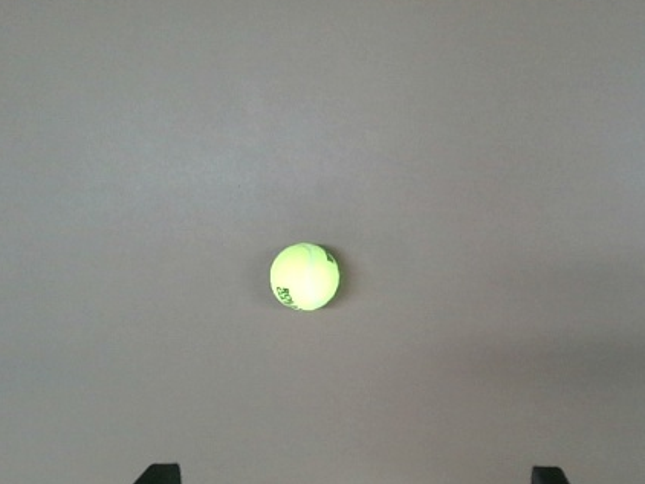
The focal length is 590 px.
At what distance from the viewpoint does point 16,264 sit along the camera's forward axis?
686 millimetres

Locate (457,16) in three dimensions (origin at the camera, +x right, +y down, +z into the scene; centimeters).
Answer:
(13.6, -22.7, 59.4)

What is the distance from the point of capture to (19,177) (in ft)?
2.23

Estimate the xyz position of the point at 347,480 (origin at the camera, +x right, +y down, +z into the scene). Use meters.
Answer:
(0.028, 0.264, 0.642)

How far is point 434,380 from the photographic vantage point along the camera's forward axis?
619 millimetres

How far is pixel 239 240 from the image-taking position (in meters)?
0.64

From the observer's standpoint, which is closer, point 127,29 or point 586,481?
point 586,481

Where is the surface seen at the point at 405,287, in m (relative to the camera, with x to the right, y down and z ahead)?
(0.088, 0.049, 0.618)

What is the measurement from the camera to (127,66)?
0.65 meters

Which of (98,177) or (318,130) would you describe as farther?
(98,177)

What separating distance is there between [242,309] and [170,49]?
279 mm

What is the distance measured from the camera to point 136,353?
67.1cm

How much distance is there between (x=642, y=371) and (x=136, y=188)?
571 mm

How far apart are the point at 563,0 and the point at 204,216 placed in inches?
16.81

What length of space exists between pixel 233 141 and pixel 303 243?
0.13m

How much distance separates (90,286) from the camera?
674mm

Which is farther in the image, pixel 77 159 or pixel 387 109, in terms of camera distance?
pixel 77 159

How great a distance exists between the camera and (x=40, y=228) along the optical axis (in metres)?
0.68

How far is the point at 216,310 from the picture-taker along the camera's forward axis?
0.65 meters

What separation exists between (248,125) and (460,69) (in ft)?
0.74

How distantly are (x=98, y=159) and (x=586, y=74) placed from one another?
0.51 metres
